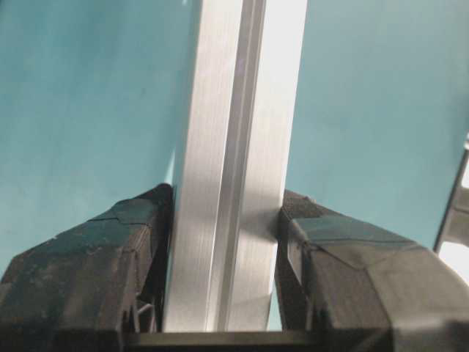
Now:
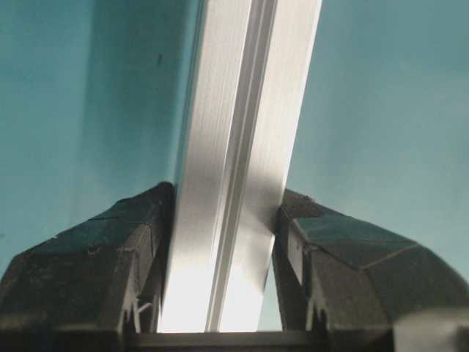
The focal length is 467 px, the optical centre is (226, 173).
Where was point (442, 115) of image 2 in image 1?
[307, 148]
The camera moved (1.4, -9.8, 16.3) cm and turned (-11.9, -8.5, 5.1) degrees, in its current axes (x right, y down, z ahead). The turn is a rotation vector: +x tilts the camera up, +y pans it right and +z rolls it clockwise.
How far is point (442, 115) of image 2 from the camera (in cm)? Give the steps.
Same point in image 1: (307, 148)
Lens distortion: small
Corrected for the turn = (307, 148) rotated by (11.9, 8.5, -5.1) degrees = (378, 34)
Disparity in y = 34 − 115 = -81 px
Pixels from centre = 34 − 173 = -139 px
Depth = (focal length × move down − pixels from centre × move ahead) / disparity = (467 × (-9.8) − (-139) × 16.3) / (-81) = (-4576.6 − (-2265.7)) / (-81) = -2310.9 / (-81) = 28.5 cm
